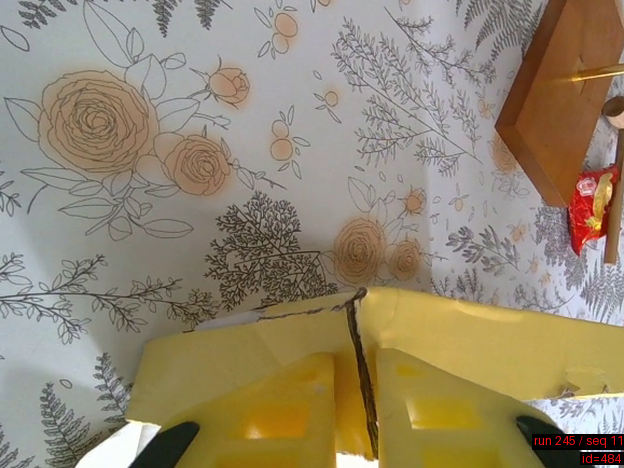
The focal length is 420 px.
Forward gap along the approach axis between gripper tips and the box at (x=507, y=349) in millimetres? 26
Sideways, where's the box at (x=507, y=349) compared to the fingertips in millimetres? right by 45
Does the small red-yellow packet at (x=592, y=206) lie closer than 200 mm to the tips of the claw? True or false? false
